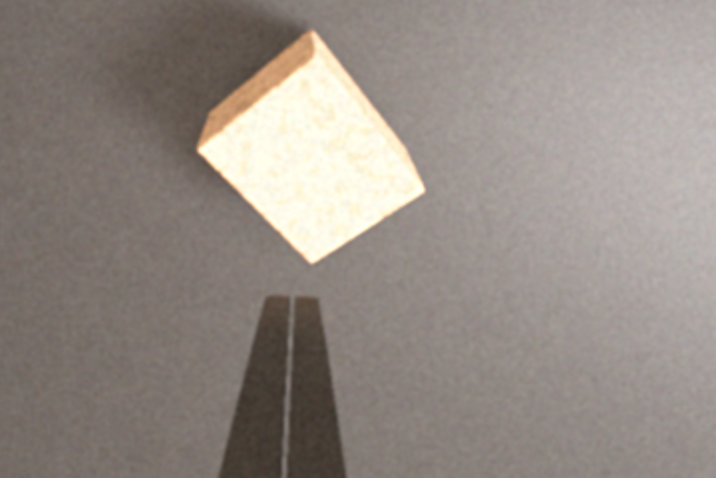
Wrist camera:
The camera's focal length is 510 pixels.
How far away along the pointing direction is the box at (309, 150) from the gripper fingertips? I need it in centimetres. 7
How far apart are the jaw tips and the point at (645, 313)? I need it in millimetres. 231
